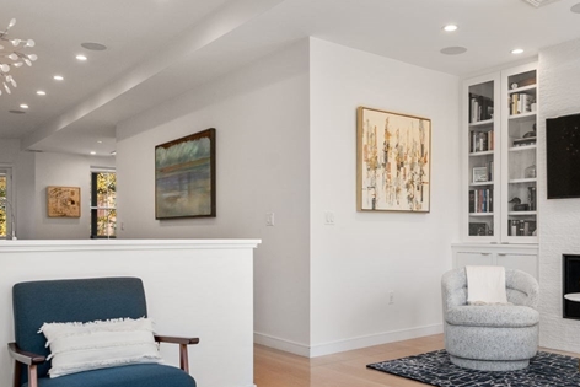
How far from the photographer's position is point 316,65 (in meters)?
4.97

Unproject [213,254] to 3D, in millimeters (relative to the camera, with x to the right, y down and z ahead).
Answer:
(-482, 401, 3656)

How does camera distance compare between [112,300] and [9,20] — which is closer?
[112,300]

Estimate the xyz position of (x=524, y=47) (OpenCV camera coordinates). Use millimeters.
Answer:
(2150, -1329, 5090)

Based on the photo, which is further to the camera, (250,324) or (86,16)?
(86,16)

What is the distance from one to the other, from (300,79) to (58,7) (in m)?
2.10

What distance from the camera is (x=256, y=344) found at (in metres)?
5.57

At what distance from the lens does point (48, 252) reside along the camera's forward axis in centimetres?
308

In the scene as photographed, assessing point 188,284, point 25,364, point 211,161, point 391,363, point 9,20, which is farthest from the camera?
point 211,161

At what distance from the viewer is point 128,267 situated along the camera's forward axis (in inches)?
132

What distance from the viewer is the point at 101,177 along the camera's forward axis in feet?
38.8

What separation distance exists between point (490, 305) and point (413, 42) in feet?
7.83

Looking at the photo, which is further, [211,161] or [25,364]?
[211,161]

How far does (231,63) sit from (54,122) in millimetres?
4618

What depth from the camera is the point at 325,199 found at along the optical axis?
496 cm

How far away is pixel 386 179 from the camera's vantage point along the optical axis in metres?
5.38

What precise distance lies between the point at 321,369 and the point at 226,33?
287cm

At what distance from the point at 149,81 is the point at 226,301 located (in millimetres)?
3483

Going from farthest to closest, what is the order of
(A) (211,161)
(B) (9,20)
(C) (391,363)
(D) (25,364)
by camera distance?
(A) (211,161), (B) (9,20), (C) (391,363), (D) (25,364)

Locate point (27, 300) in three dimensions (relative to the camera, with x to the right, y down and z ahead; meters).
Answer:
(-1.25, 0.52, 2.80)

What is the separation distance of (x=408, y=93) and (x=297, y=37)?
4.51 ft

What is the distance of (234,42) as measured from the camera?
16.6ft

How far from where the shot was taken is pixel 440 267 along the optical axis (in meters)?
5.87
